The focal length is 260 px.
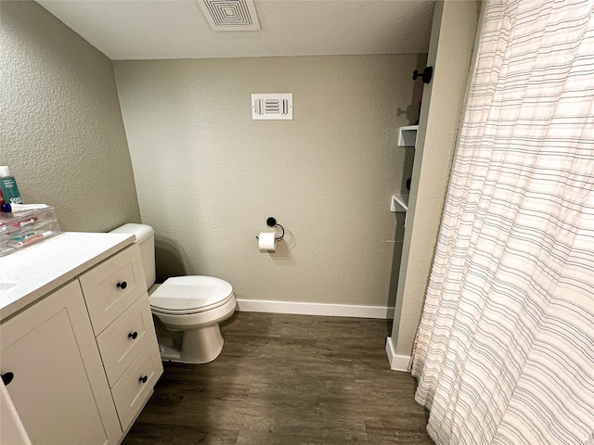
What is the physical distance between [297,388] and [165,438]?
0.69 metres

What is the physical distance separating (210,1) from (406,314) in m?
1.86

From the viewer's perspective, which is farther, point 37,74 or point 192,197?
point 192,197

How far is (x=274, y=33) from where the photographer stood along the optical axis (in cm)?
139

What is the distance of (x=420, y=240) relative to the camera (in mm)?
1352

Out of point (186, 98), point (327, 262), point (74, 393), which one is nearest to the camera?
point (74, 393)

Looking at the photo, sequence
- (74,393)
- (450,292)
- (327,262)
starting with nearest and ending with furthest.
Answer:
(74,393), (450,292), (327,262)

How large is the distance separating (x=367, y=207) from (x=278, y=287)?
3.08ft

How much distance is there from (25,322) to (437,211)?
5.23ft

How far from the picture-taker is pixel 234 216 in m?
1.95

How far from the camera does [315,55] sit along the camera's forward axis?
5.12ft

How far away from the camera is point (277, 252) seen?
202 centimetres

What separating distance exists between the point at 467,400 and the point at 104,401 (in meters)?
1.41

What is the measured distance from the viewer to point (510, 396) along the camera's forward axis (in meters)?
0.77

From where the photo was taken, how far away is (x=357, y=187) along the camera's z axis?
1.80 metres

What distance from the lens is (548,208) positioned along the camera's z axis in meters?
0.69

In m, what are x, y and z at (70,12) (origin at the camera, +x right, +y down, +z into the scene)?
(-1.10, -1.02, 1.28)

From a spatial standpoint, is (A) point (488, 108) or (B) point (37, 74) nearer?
(A) point (488, 108)

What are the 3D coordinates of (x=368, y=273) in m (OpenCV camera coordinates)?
(0.54, 0.39, 2.00)

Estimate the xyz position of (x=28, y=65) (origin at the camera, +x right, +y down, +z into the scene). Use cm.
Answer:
(-122, -71, 120)

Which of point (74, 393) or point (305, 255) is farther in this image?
point (305, 255)

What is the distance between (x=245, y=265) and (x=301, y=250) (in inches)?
18.2

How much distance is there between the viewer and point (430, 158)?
1227 mm
